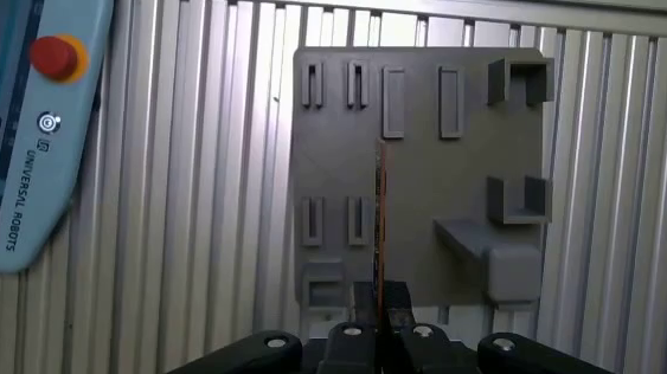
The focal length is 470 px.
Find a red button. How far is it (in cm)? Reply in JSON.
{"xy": [51, 55], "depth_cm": 33.1}
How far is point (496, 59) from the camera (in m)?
0.382
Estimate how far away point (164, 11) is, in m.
0.384
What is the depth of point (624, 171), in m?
0.398
